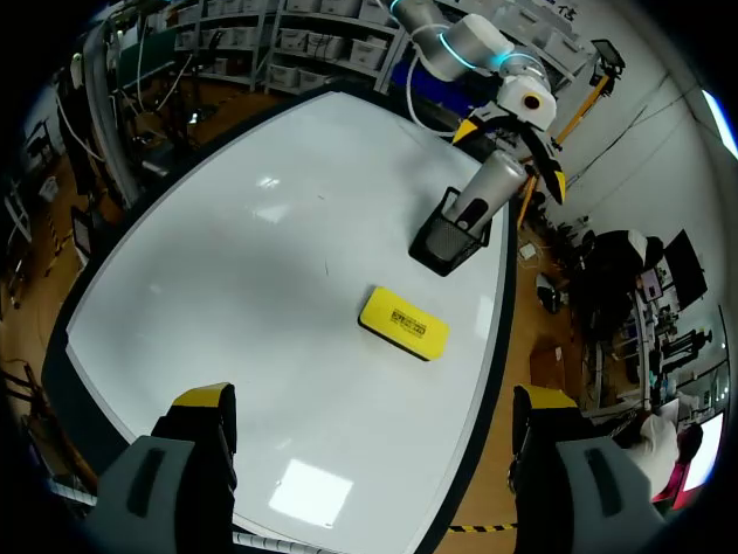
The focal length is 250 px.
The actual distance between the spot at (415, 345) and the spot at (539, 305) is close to 1.776m.
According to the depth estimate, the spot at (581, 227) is 1.945m from the camera.
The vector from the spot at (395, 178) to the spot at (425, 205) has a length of 0.078m.
